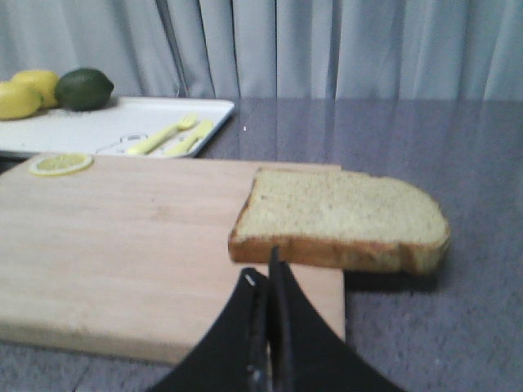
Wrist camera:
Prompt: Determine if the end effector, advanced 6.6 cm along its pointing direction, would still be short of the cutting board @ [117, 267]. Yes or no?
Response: yes

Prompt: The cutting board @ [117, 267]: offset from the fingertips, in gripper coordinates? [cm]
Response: Move 9.5 cm to the left, 6.9 cm down and 12.7 cm forward.

